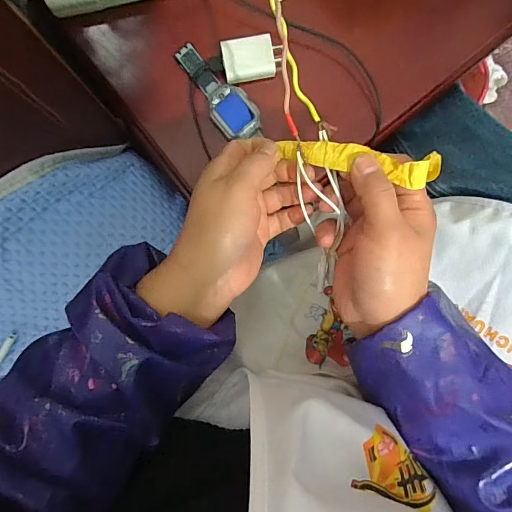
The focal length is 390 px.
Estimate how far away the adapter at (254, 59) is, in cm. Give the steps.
Edges: (222, 60), (281, 50)
Actual size ~ 6.4 cm
Size in pixels = sqrt((281 - 222)**2 + (60 - 50)**2) = 60 px
Depth = focal length * actual size / size in pixels = 390 * 6.4 / 60 = 41.6 cm
